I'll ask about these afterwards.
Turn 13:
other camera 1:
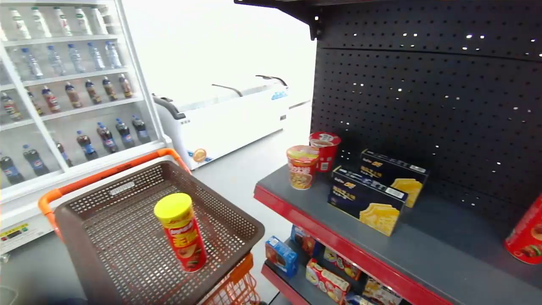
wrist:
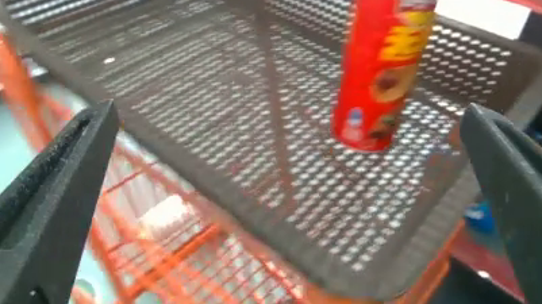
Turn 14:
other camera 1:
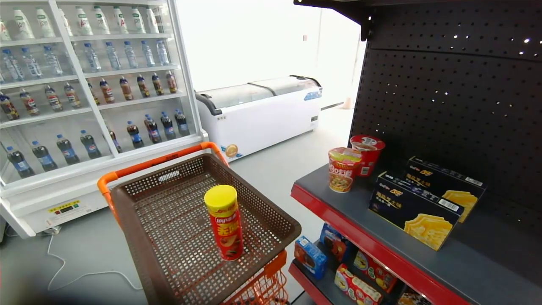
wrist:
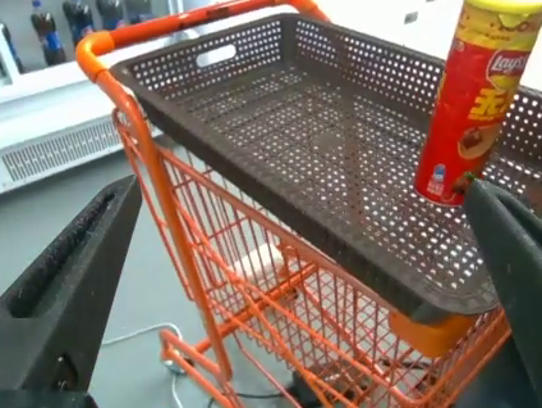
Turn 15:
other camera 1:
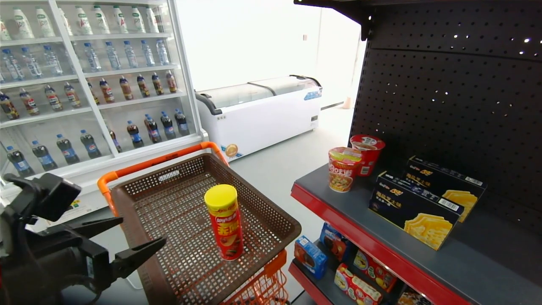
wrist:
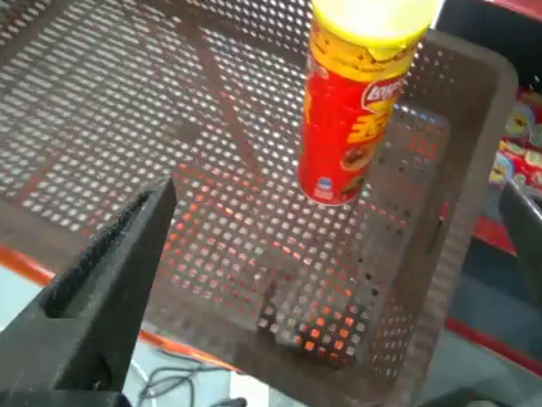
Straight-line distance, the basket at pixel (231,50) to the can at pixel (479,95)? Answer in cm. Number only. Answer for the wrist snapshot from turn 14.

41.8

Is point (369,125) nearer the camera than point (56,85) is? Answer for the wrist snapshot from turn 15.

Yep

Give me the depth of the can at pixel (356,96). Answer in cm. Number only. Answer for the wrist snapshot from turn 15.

25.1

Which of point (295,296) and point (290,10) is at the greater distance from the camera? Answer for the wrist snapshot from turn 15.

point (290,10)

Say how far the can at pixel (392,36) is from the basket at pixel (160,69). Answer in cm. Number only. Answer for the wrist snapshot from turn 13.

28.6

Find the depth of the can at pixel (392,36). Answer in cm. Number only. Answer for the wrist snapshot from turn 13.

34.6

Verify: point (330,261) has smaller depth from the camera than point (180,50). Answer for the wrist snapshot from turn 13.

Yep

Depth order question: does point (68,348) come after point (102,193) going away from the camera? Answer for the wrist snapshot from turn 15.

Nope

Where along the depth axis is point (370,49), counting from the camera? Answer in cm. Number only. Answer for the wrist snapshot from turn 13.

36.0

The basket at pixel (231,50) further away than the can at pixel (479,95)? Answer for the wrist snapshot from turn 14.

Yep

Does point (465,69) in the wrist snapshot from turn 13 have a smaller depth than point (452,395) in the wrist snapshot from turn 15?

Yep

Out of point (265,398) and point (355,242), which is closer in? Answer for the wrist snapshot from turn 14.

point (355,242)

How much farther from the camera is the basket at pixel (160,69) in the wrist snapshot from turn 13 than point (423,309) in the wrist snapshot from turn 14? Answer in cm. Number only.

24.5

